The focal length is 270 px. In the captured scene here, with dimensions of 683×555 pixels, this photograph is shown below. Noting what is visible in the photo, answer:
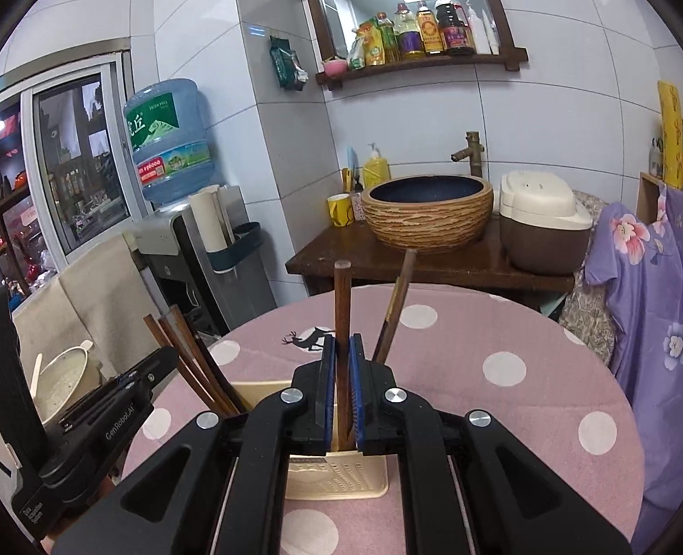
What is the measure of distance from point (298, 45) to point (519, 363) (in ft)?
3.735

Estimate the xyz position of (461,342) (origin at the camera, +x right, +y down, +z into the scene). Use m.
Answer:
(0.194, 0.106, 0.404)

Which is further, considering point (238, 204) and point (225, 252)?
point (238, 204)

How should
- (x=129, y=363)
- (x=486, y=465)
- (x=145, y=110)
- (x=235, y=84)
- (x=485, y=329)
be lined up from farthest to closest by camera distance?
(x=129, y=363) → (x=235, y=84) → (x=145, y=110) → (x=485, y=329) → (x=486, y=465)

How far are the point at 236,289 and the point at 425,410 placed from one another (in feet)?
2.829

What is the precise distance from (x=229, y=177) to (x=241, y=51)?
425 mm

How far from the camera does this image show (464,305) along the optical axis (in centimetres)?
47.8

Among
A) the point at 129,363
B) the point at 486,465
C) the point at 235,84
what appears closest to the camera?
the point at 486,465

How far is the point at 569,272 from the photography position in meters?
0.450

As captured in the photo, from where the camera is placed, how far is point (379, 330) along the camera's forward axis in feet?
1.552

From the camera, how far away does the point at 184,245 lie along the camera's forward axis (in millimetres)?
658

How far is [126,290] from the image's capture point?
0.759m

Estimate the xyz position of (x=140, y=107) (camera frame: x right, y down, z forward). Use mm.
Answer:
(-574, -480, 502)

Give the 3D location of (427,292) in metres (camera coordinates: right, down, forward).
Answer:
(0.177, 0.031, 0.540)

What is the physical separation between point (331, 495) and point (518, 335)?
36.9 centimetres

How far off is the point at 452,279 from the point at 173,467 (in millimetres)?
620

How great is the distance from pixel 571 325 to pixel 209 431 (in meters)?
0.740

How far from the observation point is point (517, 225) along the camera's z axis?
1.524 feet

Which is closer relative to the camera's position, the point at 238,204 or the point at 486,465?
the point at 486,465

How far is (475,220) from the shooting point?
59.6cm

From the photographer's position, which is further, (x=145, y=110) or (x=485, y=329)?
(x=145, y=110)

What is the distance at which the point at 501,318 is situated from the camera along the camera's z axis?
42.2 cm

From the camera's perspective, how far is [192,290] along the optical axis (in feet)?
2.530
